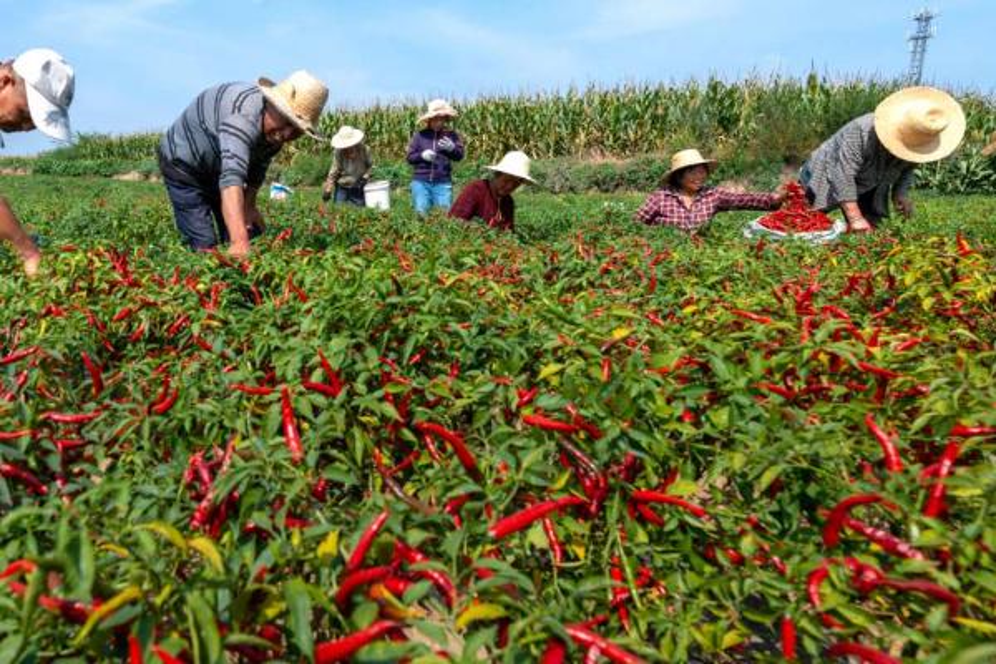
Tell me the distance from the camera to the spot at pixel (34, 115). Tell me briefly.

The depth is 2.44m.

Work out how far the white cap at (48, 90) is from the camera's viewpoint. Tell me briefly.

Roughly 2.46m.

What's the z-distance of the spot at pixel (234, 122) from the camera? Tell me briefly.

About 2.89m.

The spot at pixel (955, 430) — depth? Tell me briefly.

1.67m from the camera.

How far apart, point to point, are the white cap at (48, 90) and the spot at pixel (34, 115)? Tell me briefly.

Around 0.07m, point to point.

